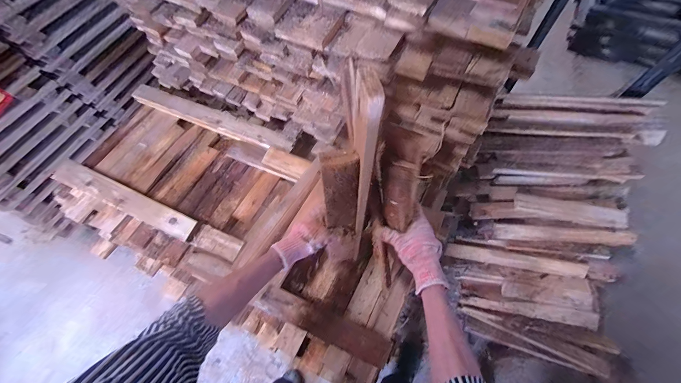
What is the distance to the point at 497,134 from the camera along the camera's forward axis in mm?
1081

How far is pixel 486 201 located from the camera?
105.9 centimetres

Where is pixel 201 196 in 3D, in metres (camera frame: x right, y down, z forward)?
(-0.388, 0.014, 0.805)

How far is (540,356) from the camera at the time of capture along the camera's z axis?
116.3cm

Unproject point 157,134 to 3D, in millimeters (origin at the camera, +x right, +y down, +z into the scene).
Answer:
(-590, -184, 930)

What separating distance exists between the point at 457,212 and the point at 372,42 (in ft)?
2.946

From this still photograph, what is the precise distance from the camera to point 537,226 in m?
1.049

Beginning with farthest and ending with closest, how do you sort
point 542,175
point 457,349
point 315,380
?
point 315,380 → point 542,175 → point 457,349

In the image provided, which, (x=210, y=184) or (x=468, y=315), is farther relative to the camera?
(x=468, y=315)

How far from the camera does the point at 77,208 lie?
815 millimetres

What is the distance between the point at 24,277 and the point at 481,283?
2.240 meters

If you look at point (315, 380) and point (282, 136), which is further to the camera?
point (315, 380)

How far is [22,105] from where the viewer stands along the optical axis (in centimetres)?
106.2

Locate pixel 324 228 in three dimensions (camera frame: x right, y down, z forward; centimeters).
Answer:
(-2.9, 6.7, 52.3)

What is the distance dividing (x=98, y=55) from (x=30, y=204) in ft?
2.277

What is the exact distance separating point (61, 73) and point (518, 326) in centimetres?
200.7

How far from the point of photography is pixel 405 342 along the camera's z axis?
1181mm

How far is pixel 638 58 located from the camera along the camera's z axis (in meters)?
1.982

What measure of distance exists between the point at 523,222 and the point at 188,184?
1.129 meters

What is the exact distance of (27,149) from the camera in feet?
3.744

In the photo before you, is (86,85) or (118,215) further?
(86,85)

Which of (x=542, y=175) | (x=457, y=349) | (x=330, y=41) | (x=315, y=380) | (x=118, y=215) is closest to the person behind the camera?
(x=457, y=349)

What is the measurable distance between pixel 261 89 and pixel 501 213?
3.006ft
